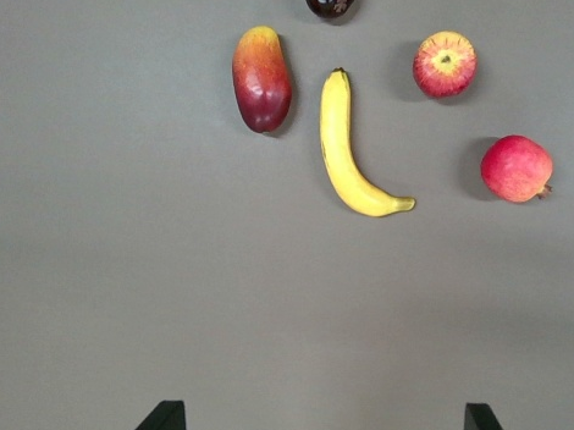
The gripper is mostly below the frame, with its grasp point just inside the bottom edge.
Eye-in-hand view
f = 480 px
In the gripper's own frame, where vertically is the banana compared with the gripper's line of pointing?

8.3 centimeters up

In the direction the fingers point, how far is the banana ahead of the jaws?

43.1 centimeters

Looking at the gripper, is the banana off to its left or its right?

right

